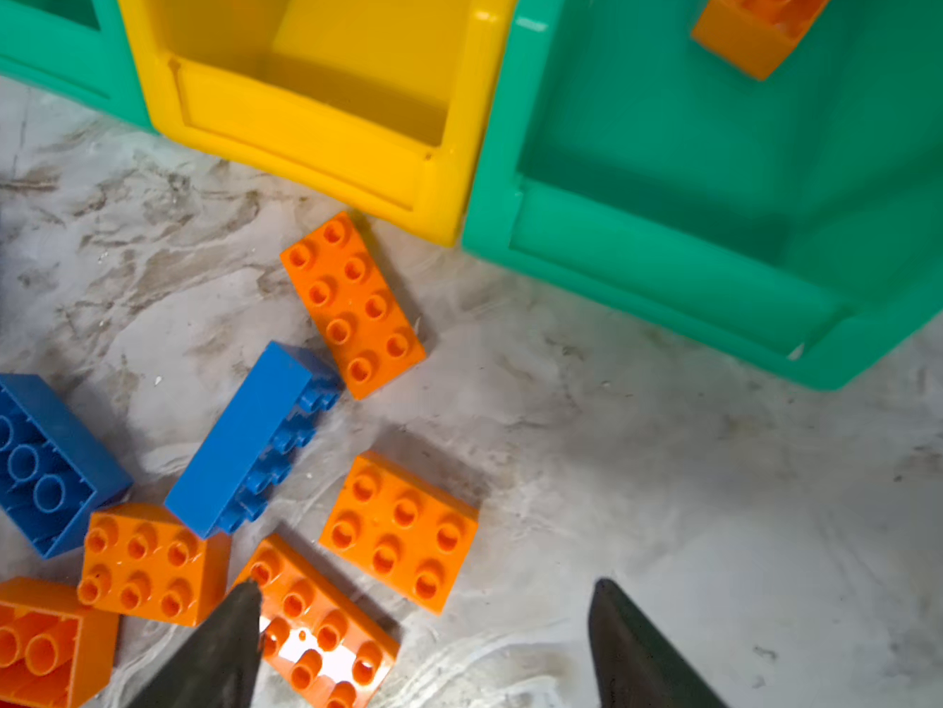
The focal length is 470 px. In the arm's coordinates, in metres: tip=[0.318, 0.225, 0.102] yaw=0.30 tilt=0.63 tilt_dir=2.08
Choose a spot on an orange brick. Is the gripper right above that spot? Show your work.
Orange brick: pixel (325, 645)
Where the gripper would land: (457, 532)
Gap right in the picture ≈ -0.048 m
Gap up in the picture ≈ -0.041 m
Picture right, in the arm's axes = (cos(yaw), sin(yaw)) = (cos(0.30), sin(0.30)) = (0.955, 0.296)
Picture up, in the arm's axes = (-sin(yaw), cos(yaw)) = (-0.296, 0.955)
Move = gap right · picture right + gap up · picture up = -0.048 · (0.955, 0.296) + (-0.041) · (-0.296, 0.955) = (-0.034, -0.053) m
New position = tip + move = (0.318, 0.225) + (-0.034, -0.053) = (0.284, 0.172) m
Distance to move = √((-0.034)² + (-0.053)²) = 0.063 m
Lined up (within 0.02 m)? 0.063 ≥ 0.02, so no
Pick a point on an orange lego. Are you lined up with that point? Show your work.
Orange lego: pixel (358, 315)
Where the gripper would land: (457, 532)
Gap right in the picture ≈ -0.039 m
Gap up in the picture ≈ 0.072 m
Picture right, in the arm's axes = (cos(yaw), sin(yaw)) = (cos(0.30), sin(0.30)) = (0.955, 0.296)
Picture up, in the arm's axes = (-sin(yaw), cos(yaw)) = (-0.296, 0.955)
Move = gap right · picture right + gap up · picture up = -0.039 · (0.955, 0.296) + 0.072 · (-0.296, 0.955) = (-0.059, 0.057) m
New position = tip + move = (0.318, 0.225) + (-0.059, 0.057) = (0.259, 0.282) m
Distance to move = √((-0.059)² + 0.057²) = 0.082 m
Lined up (within 0.02 m)? 0.082 ≥ 0.02, so no
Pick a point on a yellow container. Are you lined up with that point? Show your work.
Yellow container: pixel (320, 33)
Where the gripper would land: (457, 532)
Gap right in the picture ≈ -0.059 m
Gap up in the picture ≈ 0.187 m
Picture right, in the arm's axes = (cos(yaw), sin(yaw)) = (cos(0.30), sin(0.30)) = (0.955, 0.296)
Picture up, in the arm's axes = (-sin(yaw), cos(yaw)) = (-0.296, 0.955)
Move = gap right · picture right + gap up · picture up = -0.059 · (0.955, 0.296) + 0.187 · (-0.296, 0.955) = (-0.112, 0.161) m
New position = tip + move = (0.318, 0.225) + (-0.112, 0.161) = (0.206, 0.386) m
Distance to move = √((-0.112)² + 0.161²) = 0.196 m
Lined up (within 0.02 m)? 0.196 ≥ 0.02, so no
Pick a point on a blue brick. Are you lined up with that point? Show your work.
Blue brick: pixel (20, 439)
Where the gripper would land: (457, 532)
Gap right in the picture ≈ -0.173 m
Gap up in the picture ≈ 0.025 m
Picture right, in the arm's axes = (cos(yaw), sin(yaw)) = (cos(0.30), sin(0.30)) = (0.955, 0.296)
Picture up, in the arm's axes = (-sin(yaw), cos(yaw)) = (-0.296, 0.955)
Move = gap right · picture right + gap up · picture up = -0.173 · (0.955, 0.296) + 0.025 · (-0.296, 0.955) = (-0.173, -0.027) m
New position = tip + move = (0.318, 0.225) + (-0.173, -0.027) = (0.145, 0.198) m
Distance to move = √((-0.173)² + (-0.027)²) = 0.175 m
Lined up (within 0.02 m)? 0.175 ≥ 0.02, so no
